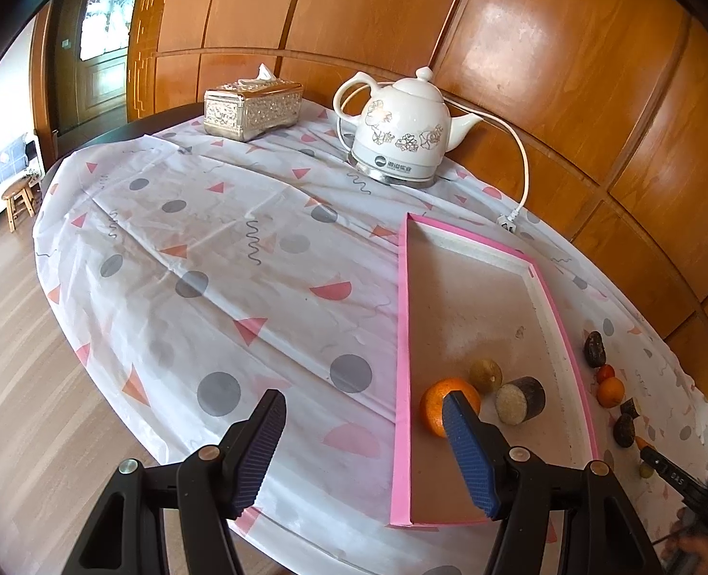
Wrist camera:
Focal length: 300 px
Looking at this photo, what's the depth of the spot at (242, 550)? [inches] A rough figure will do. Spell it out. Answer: Five inches.
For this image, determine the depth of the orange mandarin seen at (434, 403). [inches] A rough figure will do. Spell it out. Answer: Seven inches.
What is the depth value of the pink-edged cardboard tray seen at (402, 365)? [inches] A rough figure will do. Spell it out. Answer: Seven inches.
